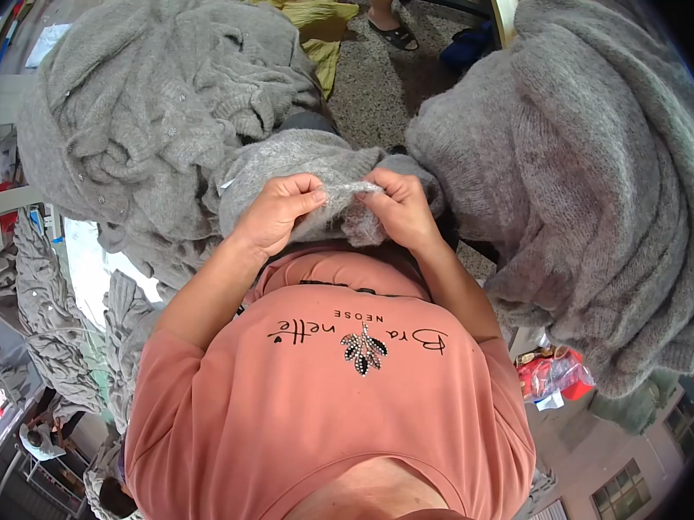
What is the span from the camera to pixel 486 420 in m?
0.180

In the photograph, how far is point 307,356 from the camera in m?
0.193

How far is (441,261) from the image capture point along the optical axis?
0.922ft

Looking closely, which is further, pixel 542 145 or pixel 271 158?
pixel 271 158

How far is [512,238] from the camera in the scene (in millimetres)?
297

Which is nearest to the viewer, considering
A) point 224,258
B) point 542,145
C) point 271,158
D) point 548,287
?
point 542,145

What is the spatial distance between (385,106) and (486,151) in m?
0.778

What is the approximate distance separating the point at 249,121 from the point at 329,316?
17.29 inches

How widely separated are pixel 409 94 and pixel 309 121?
2.189ft

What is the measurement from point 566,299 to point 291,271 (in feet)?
1.252

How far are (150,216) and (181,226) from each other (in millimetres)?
77

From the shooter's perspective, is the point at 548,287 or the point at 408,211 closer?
the point at 408,211

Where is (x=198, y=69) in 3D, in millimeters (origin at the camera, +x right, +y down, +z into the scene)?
(-270, -367, 349)

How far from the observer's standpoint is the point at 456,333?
0.786 ft

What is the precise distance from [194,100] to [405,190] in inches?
15.08

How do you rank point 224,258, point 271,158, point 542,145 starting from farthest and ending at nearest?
point 271,158
point 224,258
point 542,145

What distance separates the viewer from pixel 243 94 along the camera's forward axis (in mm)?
425

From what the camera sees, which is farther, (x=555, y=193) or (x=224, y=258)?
(x=224, y=258)

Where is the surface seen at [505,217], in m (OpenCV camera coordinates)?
(0.190, -0.051, 0.274)

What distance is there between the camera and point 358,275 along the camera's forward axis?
0.320m

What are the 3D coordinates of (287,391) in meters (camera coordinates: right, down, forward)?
(-0.041, 0.094, 0.169)

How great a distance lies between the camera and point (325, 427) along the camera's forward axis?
156mm

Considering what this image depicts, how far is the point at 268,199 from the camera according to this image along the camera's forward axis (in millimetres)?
251
